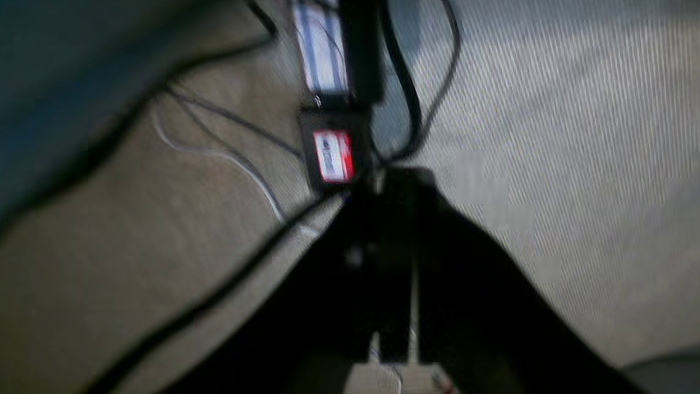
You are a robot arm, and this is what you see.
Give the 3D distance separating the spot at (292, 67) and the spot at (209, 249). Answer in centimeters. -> The distance is about 43.5 cm.
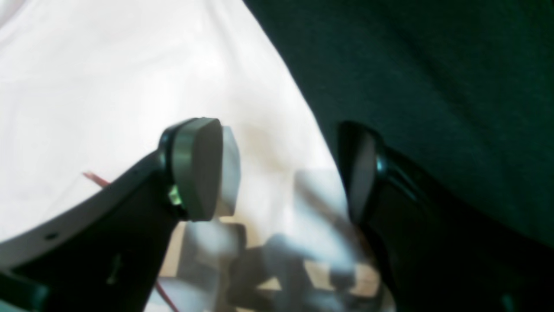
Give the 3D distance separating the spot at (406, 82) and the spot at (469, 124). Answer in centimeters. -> The distance is about 3.7 cm.
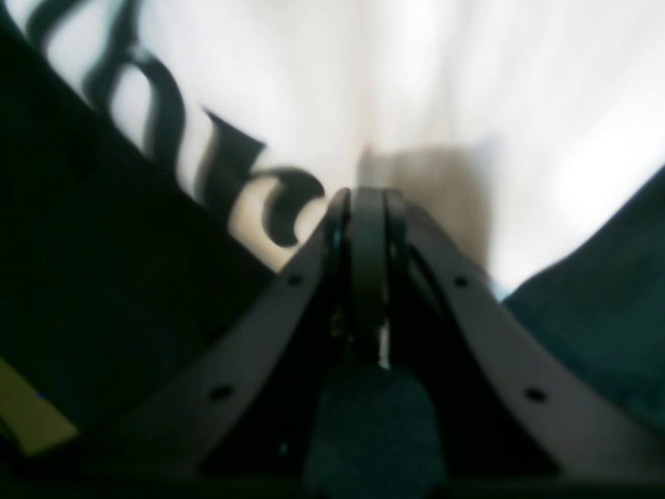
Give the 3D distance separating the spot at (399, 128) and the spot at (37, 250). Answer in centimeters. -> The distance is about 20.1 cm.
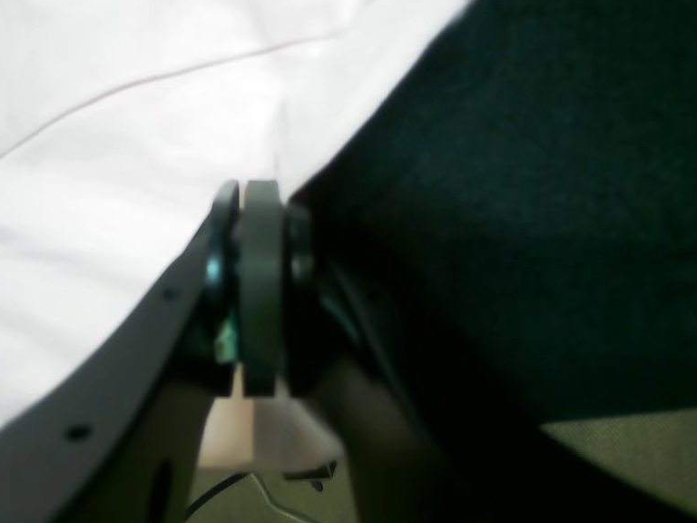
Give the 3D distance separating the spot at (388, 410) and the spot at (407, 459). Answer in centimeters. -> The distance is about 0.7 cm.
